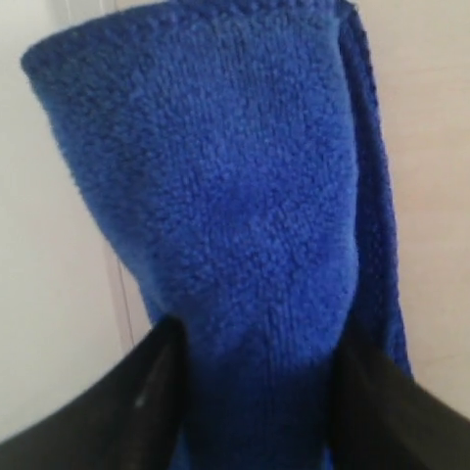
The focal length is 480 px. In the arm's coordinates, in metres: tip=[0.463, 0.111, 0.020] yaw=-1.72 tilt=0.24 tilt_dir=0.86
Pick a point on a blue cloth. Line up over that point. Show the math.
Blue cloth: pixel (215, 124)
Going straight down, the gripper lands at: (256, 343)
Error right in the image ≈ -0.006 m
Error up in the image ≈ 0.054 m
Image right, in the arm's axes = (cos(yaw), sin(yaw)) = (cos(-1.72), sin(-1.72)) = (-0.149, -0.989)
Image up, in the arm's axes = (-sin(yaw), cos(yaw)) = (0.989, -0.149)
Move = error right × image right + error up × image up = -0.006 × (-0.149, -0.989) + 0.054 × (0.989, -0.149) = (0.054, -0.002) m
Goal = tip + move = (0.463, 0.111) + (0.054, -0.002) = (0.517, 0.109) m
Distance to move = √(0.054² + (-0.002)²) = 0.054 m
Lined up before the move (within 0.02 m)? 0.054 ≥ 0.02, so no
